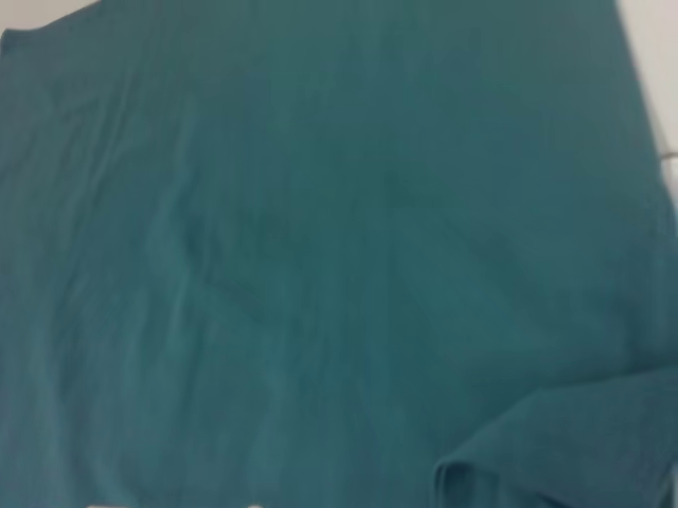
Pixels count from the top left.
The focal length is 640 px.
Point column 553, row 276 nearer to the lens than point column 137, row 425? Answer yes or no.
yes

Estimate the camera's range to point column 206, row 443. Tell me briefly.
About 306 mm.

For the log: distance between point column 572, row 142 and point column 658, row 407? Tell me briefly.
133 mm

Need to know if point column 32, row 333 is further from the camera than point column 658, row 407. Answer yes or no.
yes

